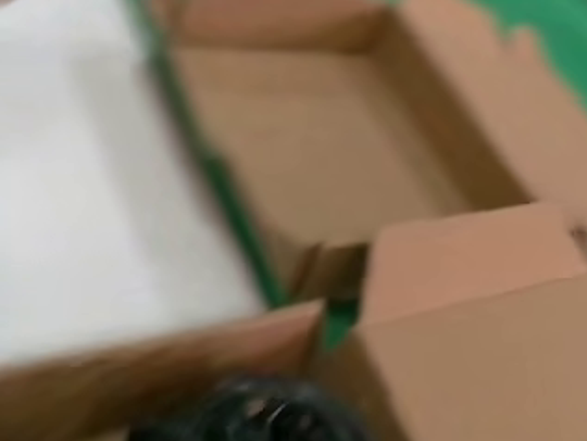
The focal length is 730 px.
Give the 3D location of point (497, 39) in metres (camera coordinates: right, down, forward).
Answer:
(0.198, -0.175, 0.695)

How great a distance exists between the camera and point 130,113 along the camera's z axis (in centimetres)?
49.0

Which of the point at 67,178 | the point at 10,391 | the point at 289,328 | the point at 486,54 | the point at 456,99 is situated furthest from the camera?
the point at 486,54

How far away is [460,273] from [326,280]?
2.89 inches

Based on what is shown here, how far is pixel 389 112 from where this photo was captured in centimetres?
57.7

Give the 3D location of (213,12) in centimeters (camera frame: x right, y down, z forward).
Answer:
(-5.6, -14.9, 53.6)

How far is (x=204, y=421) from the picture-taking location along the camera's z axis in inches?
11.71

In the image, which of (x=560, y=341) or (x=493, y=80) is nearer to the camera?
(x=560, y=341)

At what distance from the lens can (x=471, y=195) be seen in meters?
0.526

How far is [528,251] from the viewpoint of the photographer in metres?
0.413

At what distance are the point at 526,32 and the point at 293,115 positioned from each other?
1.112 feet

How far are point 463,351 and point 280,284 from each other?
0.345 ft

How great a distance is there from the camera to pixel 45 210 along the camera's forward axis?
416 mm

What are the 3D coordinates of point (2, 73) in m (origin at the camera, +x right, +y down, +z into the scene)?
(-0.181, -0.092, 0.480)

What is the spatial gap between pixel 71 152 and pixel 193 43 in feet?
0.470

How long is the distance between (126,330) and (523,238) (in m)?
0.226

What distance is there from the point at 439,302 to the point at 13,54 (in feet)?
1.053

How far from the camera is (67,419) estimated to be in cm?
31.0

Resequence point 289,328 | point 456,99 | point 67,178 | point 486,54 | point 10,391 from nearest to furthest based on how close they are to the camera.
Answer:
point 10,391, point 289,328, point 67,178, point 456,99, point 486,54

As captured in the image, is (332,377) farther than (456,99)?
No

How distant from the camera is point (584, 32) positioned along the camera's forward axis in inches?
32.14

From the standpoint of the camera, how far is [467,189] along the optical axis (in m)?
0.530
